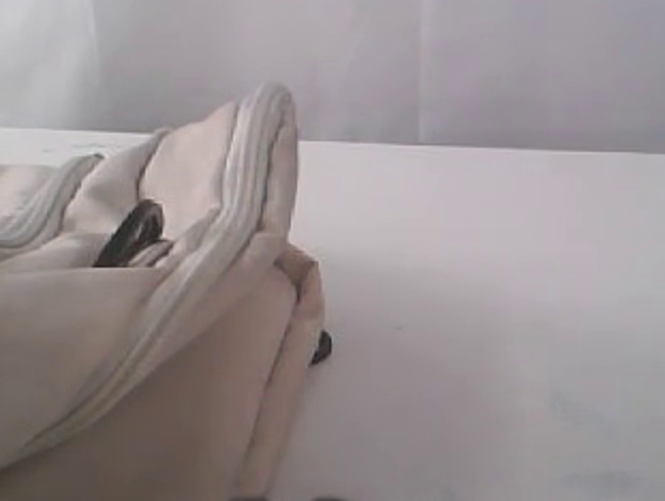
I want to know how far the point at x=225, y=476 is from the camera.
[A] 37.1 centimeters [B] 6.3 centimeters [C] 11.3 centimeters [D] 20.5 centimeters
A

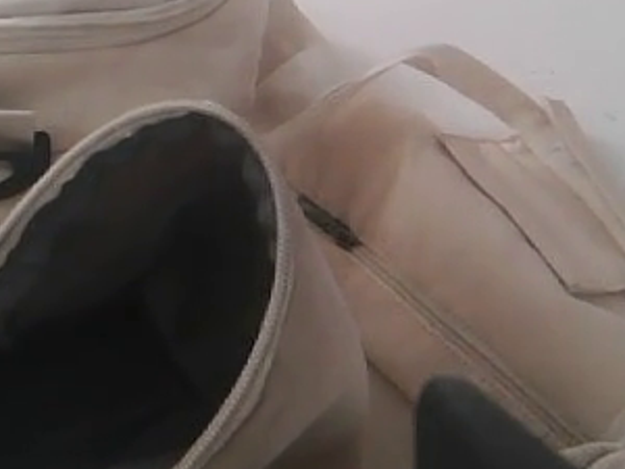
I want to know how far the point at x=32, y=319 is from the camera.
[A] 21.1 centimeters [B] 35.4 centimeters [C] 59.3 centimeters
B

